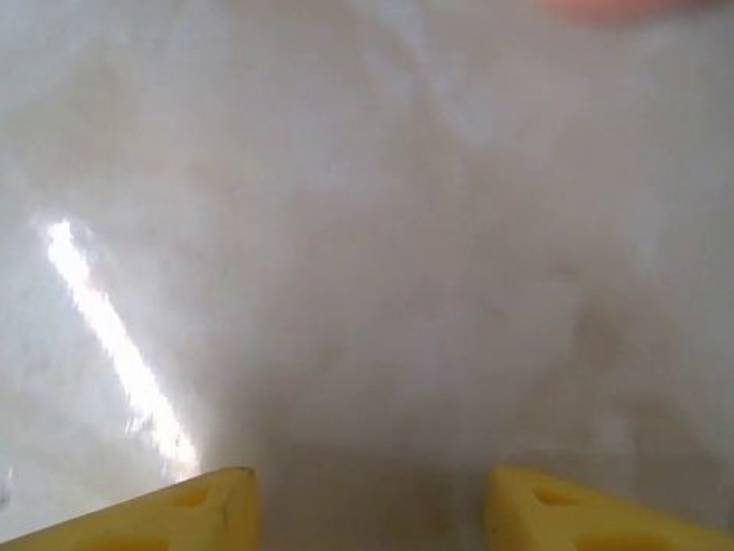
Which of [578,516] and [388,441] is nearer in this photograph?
[578,516]

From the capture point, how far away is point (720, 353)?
8.9cm

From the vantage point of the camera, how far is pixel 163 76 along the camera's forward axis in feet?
0.314

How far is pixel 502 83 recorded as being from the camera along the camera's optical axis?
90mm

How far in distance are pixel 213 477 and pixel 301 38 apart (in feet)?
0.217

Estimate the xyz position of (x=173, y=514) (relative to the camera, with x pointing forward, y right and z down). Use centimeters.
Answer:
(7.5, -2.4, 2.9)

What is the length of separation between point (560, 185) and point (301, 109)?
4.1 centimetres

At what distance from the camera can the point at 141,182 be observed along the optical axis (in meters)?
0.097

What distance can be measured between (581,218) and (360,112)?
37 millimetres

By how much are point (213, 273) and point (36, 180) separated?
0.034 m

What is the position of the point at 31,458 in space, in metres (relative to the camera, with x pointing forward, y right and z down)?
(0.102, -0.056, 0.031)

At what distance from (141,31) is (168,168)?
22 mm

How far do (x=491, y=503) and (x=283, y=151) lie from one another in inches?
2.43

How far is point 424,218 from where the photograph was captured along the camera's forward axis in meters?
0.092

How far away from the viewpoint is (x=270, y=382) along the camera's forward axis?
9.7 centimetres

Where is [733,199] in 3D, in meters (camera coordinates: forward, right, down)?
(0.087, 0.053, -0.011)

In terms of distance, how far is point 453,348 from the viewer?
0.093 metres

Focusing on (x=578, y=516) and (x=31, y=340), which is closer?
(x=578, y=516)

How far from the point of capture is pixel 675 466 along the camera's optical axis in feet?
0.297

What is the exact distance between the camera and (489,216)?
0.300 ft
